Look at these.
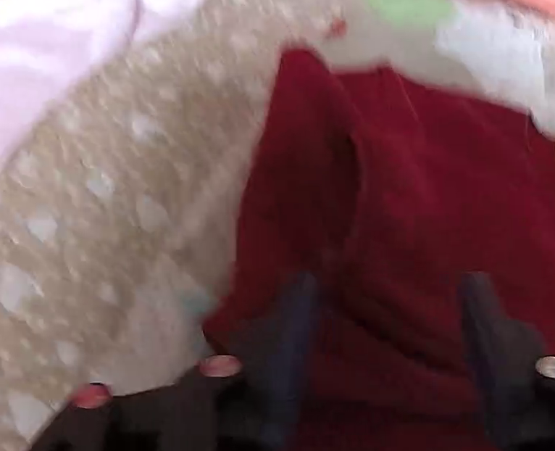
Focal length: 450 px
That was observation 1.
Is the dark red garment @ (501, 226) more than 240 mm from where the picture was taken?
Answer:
no
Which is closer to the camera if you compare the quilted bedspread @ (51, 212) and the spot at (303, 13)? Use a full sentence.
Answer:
Checking the quilted bedspread @ (51, 212) against the spot at (303, 13), the one with less depth is the quilted bedspread @ (51, 212).
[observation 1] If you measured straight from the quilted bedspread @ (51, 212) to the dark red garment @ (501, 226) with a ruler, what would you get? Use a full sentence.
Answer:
A straight line from the quilted bedspread @ (51, 212) to the dark red garment @ (501, 226) would be 193 mm long.
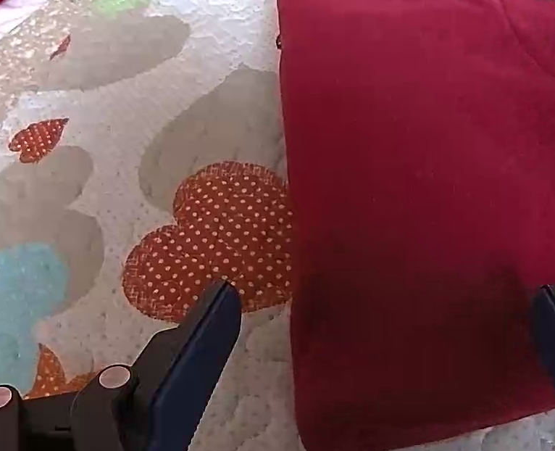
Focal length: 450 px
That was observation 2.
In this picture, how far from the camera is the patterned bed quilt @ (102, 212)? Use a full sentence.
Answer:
The patterned bed quilt @ (102, 212) lies at roughly 222 mm from the camera.
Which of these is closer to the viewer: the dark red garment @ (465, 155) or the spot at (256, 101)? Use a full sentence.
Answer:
Of the spot at (256, 101) and the dark red garment @ (465, 155), the one nearer the lens is the dark red garment @ (465, 155).
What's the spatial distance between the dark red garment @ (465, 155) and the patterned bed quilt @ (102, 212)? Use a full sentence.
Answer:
The direct distance between the dark red garment @ (465, 155) and the patterned bed quilt @ (102, 212) works out to 177 mm.
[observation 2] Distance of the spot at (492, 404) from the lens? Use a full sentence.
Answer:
The spot at (492, 404) lies at roughly 112 mm from the camera.
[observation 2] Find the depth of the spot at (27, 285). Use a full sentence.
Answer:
The spot at (27, 285) lies at roughly 200 mm from the camera.
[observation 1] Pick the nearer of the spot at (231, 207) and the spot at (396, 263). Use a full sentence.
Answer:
Of the spot at (231, 207) and the spot at (396, 263), the one in front from the camera's view is the spot at (396, 263).
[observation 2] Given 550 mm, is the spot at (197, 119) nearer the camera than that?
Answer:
yes
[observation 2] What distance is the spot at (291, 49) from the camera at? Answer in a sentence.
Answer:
The camera's distance to the spot at (291, 49) comes out to 200 mm.
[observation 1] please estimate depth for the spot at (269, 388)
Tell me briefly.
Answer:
The spot at (269, 388) sits 80 mm from the camera.
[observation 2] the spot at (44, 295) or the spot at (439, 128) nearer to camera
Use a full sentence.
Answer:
Of the spot at (44, 295) and the spot at (439, 128), nearest the camera position is the spot at (439, 128).
